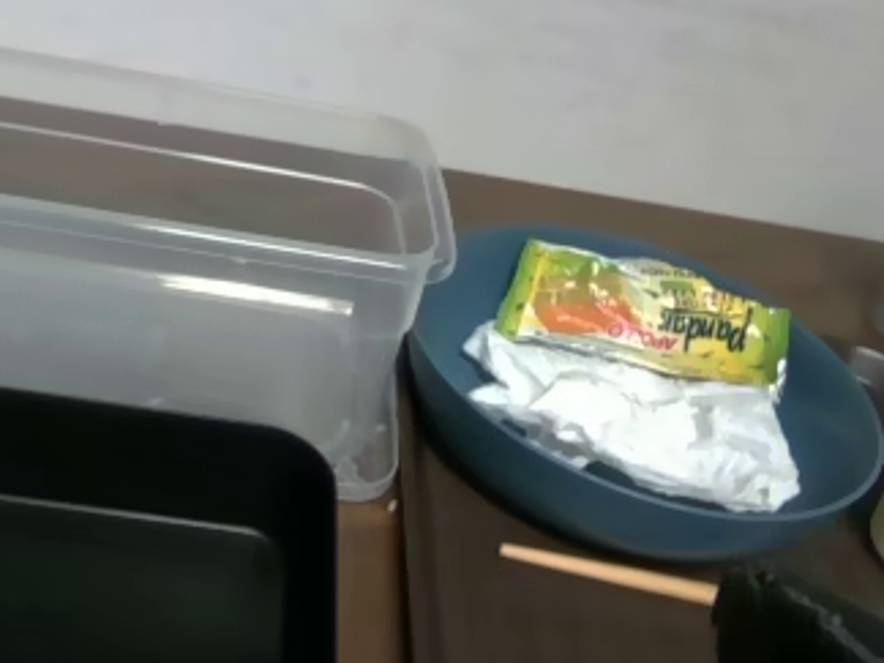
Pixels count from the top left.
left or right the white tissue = right
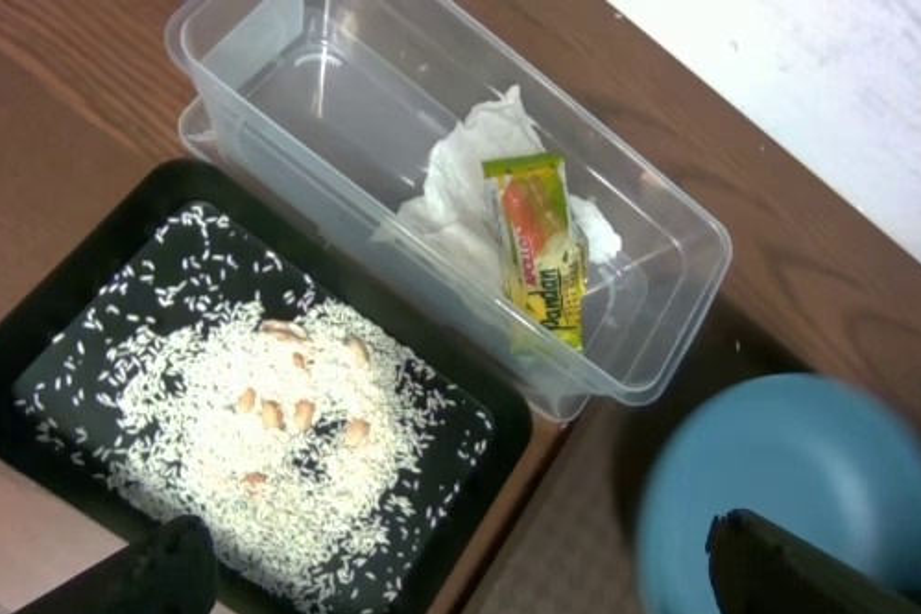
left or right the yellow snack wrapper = right
